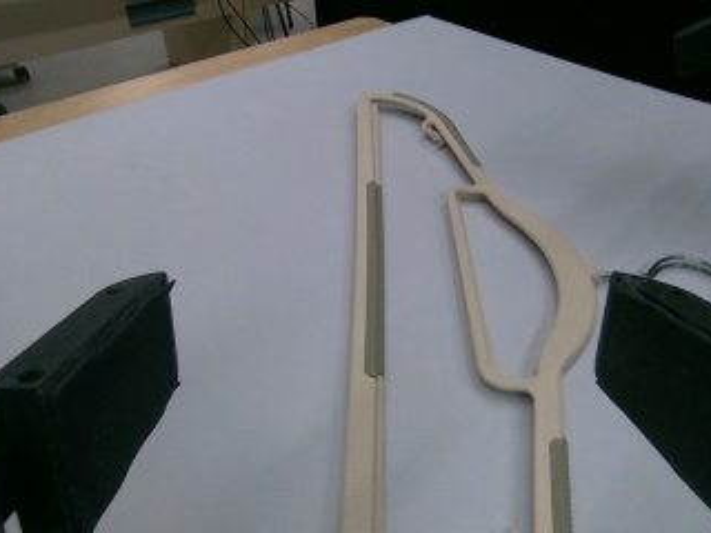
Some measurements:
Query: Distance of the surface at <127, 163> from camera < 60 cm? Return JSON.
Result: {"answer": true}
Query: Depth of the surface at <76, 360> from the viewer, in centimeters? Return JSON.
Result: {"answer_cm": 6.5}
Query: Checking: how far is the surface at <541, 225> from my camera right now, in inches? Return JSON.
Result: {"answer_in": 12.0}
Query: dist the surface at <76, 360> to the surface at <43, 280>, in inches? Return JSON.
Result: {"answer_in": 8.9}
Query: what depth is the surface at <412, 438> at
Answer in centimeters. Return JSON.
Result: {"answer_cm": 19.9}
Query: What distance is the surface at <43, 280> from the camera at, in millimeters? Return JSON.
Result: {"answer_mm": 251}
